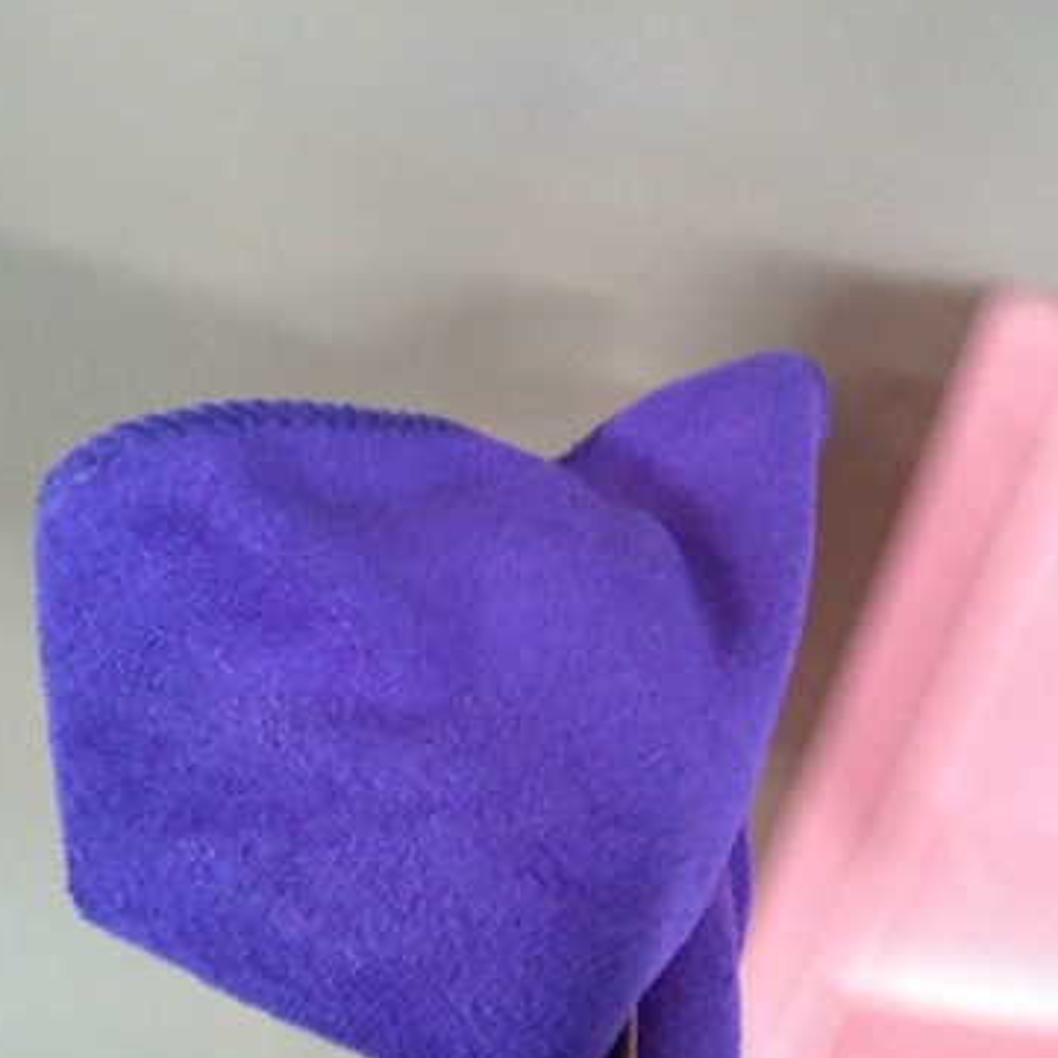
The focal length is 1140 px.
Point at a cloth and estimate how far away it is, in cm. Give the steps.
Pixel: (412, 692)
Edge pixels: (64, 815), (766, 751)
Apparent size = sqrt((766 - 64)^2 + (815 - 751)^2) = 705 px
Actual size: about 8.3 cm
Depth = focal length * actual size / apparent size = 1140 * 8.3 / 705 = 13.4 cm
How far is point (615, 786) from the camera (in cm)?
13.1
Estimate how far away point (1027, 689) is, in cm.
42.7
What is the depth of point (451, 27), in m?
0.31
